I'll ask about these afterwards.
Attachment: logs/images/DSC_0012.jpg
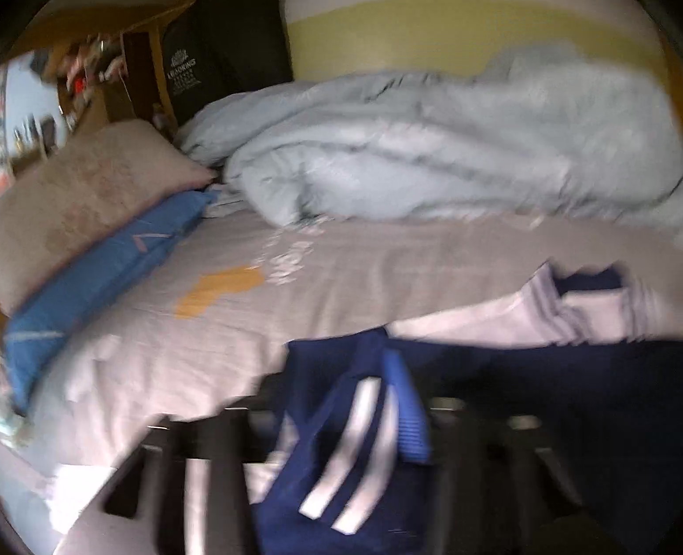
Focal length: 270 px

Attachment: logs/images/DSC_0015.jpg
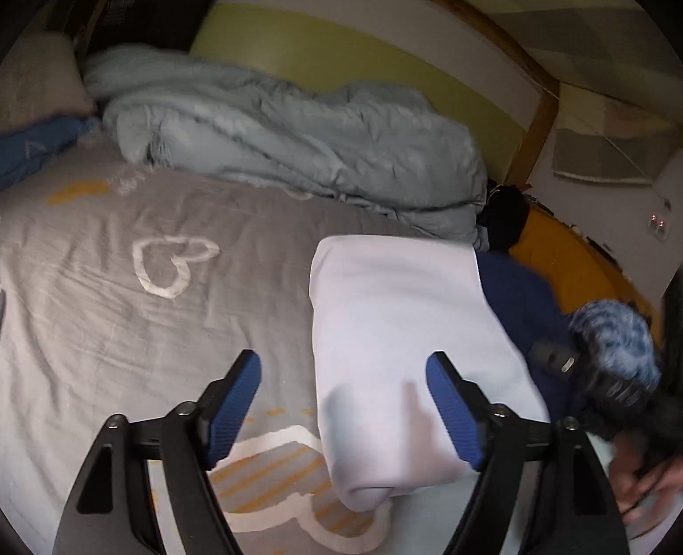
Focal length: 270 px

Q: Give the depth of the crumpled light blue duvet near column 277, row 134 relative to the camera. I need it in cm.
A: roughly 50.8 cm
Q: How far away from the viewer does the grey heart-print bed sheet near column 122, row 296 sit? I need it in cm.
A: roughly 21.0 cm
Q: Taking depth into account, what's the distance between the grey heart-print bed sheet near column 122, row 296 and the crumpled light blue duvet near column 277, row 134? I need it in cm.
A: roughly 44.9 cm
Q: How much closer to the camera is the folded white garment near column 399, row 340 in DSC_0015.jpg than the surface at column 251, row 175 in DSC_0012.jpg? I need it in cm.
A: 27.4 cm
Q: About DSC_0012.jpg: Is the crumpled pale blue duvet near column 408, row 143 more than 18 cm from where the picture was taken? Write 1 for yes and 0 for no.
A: 1
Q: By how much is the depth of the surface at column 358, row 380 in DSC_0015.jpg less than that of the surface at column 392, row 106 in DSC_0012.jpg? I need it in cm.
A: 25.7 cm
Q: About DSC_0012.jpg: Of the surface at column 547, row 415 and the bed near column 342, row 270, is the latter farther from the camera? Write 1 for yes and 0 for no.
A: 1
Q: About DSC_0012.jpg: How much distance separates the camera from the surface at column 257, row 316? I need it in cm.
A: roughly 28.1 cm
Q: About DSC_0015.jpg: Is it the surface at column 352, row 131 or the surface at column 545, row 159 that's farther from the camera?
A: the surface at column 545, row 159
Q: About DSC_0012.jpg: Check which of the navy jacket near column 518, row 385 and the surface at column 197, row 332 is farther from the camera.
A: the surface at column 197, row 332
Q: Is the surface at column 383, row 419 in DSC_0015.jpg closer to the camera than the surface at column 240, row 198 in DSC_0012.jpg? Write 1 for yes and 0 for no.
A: 1
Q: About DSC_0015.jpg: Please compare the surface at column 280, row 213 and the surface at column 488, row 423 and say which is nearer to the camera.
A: the surface at column 488, row 423
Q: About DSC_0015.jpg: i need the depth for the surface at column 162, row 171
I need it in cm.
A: roughly 45.5 cm
